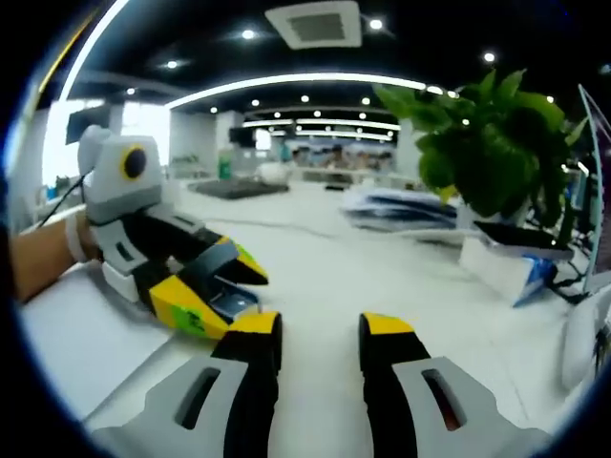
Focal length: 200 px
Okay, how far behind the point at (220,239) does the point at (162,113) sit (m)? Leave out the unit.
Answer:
3.183
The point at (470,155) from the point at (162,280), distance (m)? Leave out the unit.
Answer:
0.287
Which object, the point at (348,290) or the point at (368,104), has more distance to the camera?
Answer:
point at (368,104)
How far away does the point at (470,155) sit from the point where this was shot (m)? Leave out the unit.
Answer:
0.165
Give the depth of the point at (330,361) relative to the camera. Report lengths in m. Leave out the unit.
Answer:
0.095
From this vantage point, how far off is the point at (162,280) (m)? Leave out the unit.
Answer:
0.088
